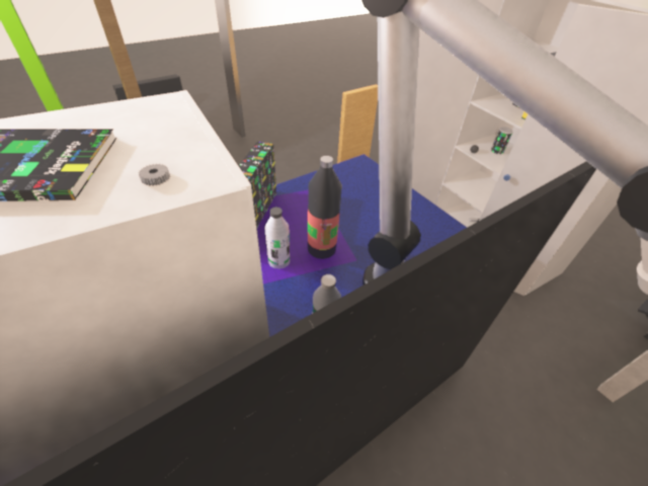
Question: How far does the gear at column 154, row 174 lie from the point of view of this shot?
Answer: approximately 39.7cm

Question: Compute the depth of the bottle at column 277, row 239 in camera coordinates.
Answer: approximately 93.7cm

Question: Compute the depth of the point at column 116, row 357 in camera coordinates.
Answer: approximately 47.3cm

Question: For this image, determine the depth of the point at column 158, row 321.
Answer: approximately 46.8cm

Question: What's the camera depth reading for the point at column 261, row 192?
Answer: approximately 111.4cm

